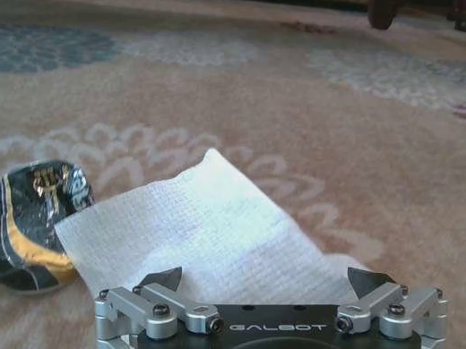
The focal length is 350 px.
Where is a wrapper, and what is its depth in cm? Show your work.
Location: (20, 223)
Edge pixels: (9, 286), (41, 161)
Apparent size = sqrt((41 - 9)^2 + (286 - 161)^2) = 129 px
Real size: about 9.1 cm
Depth = focal length * real size / apparent size = 350 * 9.1 / 129 = 24.7 cm
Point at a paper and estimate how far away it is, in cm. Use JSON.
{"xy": [209, 227], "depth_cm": 22.8}
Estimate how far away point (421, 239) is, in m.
0.315
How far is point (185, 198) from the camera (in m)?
0.244
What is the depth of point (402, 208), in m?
0.351
